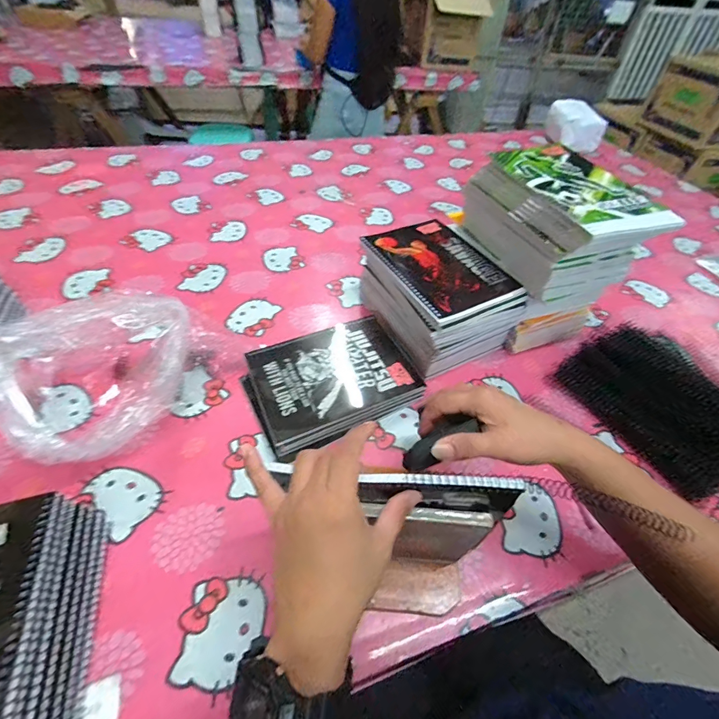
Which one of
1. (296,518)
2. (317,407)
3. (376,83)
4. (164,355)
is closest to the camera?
(296,518)

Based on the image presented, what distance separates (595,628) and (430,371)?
1050 millimetres

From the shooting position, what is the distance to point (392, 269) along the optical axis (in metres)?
0.509

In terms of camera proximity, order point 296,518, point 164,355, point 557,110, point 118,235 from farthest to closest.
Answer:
point 557,110
point 118,235
point 164,355
point 296,518

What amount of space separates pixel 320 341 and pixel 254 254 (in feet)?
0.948

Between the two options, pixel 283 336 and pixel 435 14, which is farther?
pixel 435 14

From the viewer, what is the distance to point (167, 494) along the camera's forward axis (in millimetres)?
419

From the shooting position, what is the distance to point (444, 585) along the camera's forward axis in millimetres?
372

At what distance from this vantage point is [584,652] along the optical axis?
1031mm

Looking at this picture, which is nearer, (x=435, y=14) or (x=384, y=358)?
(x=384, y=358)

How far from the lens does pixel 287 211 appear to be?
83.0 centimetres

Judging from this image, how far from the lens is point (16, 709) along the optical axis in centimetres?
25.9

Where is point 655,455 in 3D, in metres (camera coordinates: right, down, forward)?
(0.370, 0.120, 0.464)

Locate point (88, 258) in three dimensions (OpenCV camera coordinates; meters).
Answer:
(-0.475, -0.178, 0.673)

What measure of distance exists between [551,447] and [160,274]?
0.649m

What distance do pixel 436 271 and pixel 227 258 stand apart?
40.3 centimetres

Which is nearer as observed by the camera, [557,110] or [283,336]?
[283,336]

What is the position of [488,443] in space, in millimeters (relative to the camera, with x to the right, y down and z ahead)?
(103, 67, 299)

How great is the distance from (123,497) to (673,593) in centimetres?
52.7

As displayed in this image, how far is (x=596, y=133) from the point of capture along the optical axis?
111.4 centimetres

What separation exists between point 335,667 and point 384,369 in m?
0.336

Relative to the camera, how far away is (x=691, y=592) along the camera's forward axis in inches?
11.89

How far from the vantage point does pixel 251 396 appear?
0.485 meters
